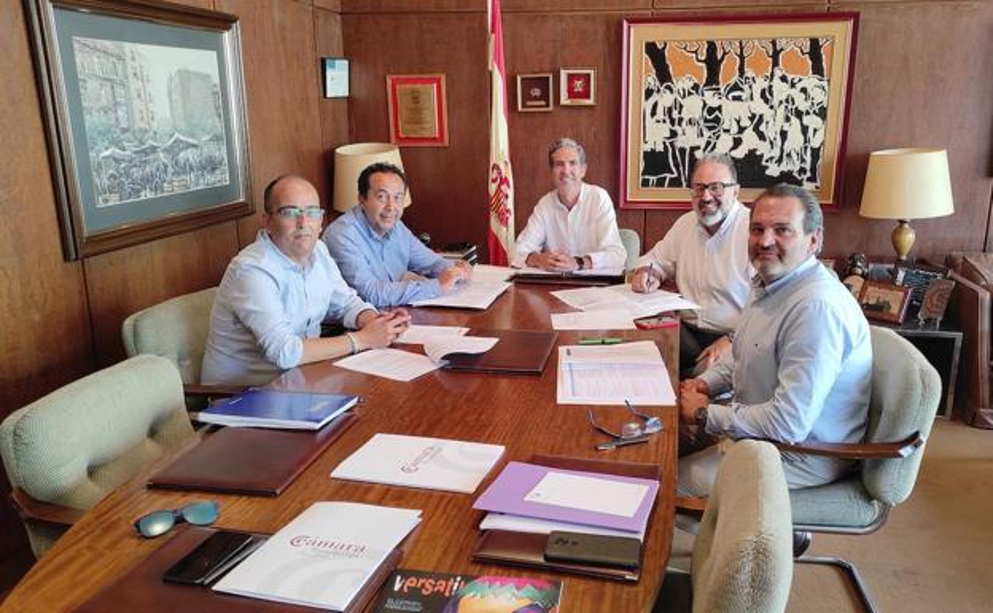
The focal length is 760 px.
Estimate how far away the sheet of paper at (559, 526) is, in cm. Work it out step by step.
Endpoints: (480, 521), (643, 531)
Real size ~ 24.5 cm
Size in the image = sqrt((643 - 480)**2 + (531 - 521)**2) = 163 px
Depth = focal length * real size / size in the image = 760 * 24.5 / 163 = 114.2 cm
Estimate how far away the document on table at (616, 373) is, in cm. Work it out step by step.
Endpoints: (556, 373), (669, 373)
Real size ~ 27.4 cm
Size in the image = 669 - 556 = 113 px
Depth = focal length * real size / size in the image = 760 * 27.4 / 113 = 184.3 cm
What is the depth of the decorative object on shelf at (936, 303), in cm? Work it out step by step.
Endpoints: (943, 278), (925, 328)
Real size ~ 24.9 cm
Size in the image = sqrt((943 - 925)**2 + (328 - 278)**2) = 53 px
Depth = focal length * real size / size in the image = 760 * 24.9 / 53 = 357.1 cm
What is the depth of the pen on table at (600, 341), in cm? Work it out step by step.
Endpoints: (577, 341), (623, 340)
Real size ~ 12.8 cm
Size in the image = sqrt((623 - 577)**2 + (341 - 340)**2) = 46 px
Depth = focal length * real size / size in the image = 760 * 12.8 / 46 = 211.5 cm
